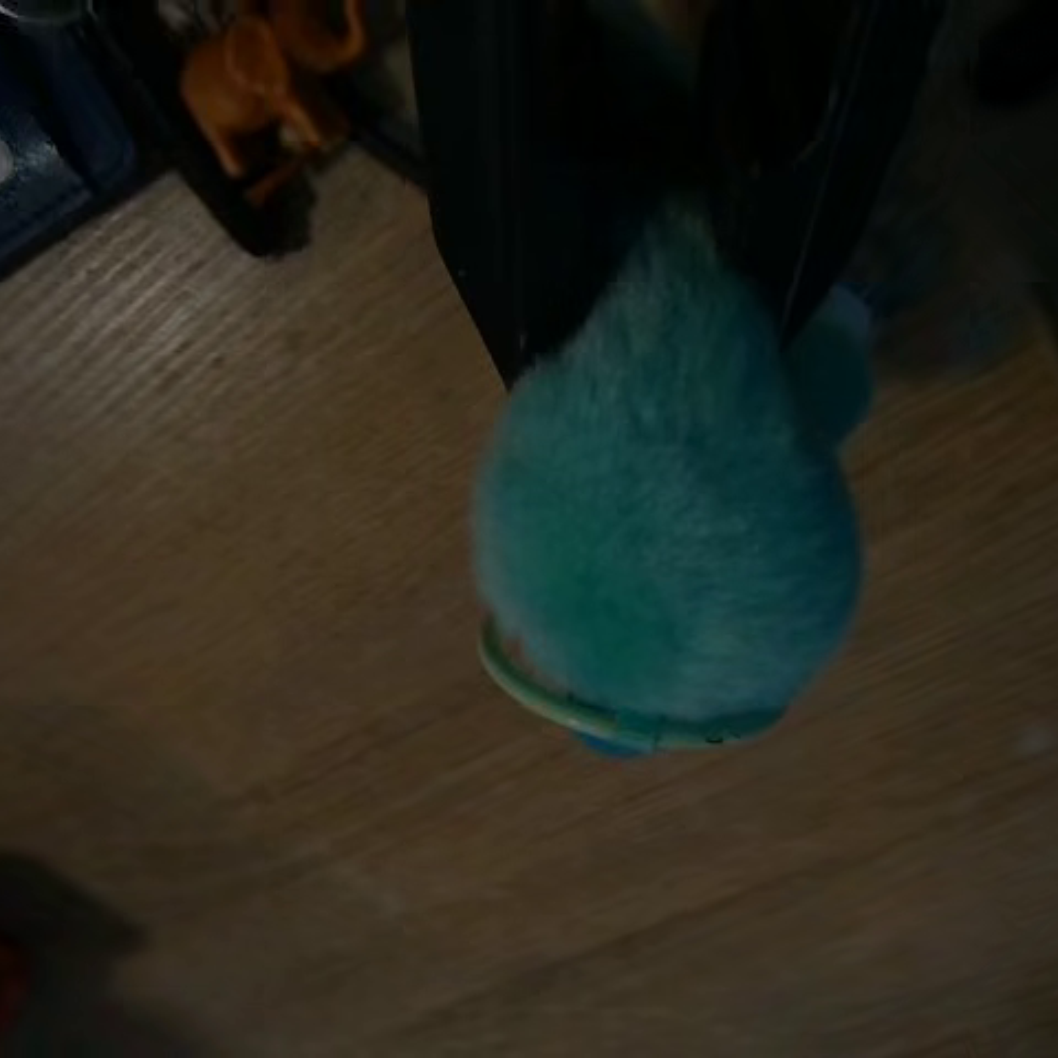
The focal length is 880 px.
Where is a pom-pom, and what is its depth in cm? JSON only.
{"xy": [668, 552], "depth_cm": 7.8}
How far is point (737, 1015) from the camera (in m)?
0.316
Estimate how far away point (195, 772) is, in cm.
28.2
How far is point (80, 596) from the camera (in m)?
0.248
